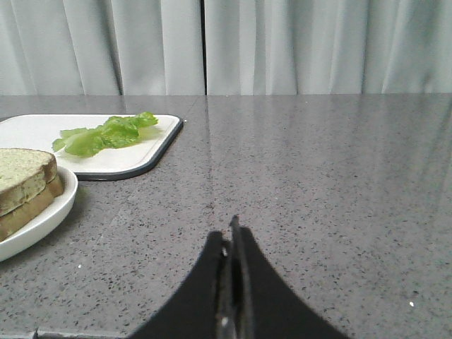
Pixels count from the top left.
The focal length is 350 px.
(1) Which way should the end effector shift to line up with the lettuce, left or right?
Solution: left
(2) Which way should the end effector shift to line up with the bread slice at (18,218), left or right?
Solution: left
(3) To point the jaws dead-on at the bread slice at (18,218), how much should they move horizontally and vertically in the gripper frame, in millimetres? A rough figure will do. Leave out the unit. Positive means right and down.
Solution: [-177, 78]
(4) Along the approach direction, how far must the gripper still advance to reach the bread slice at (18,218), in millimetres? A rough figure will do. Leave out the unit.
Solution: 160
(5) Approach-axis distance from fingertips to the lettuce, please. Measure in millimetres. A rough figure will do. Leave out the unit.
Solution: 357
